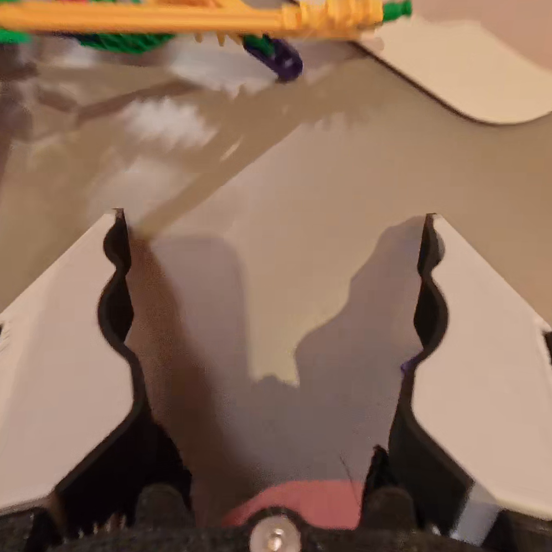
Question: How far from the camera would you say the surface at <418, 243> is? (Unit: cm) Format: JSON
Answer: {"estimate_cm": 15}

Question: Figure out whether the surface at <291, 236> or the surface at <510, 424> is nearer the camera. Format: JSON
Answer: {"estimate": "surface at <510, 424>"}

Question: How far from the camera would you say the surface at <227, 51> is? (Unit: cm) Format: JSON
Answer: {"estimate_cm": 16}

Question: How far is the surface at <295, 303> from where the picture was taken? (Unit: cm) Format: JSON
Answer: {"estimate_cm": 15}

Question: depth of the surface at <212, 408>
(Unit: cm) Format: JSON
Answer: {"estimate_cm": 14}

